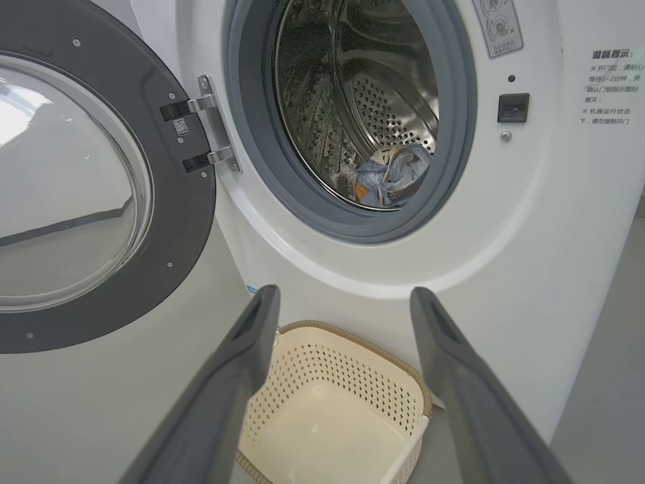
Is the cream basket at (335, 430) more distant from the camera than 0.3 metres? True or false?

true

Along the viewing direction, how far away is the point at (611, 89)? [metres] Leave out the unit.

0.198

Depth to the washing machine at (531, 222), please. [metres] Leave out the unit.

0.273

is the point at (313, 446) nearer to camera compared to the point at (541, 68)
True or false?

false

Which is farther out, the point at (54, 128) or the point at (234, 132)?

point at (234, 132)

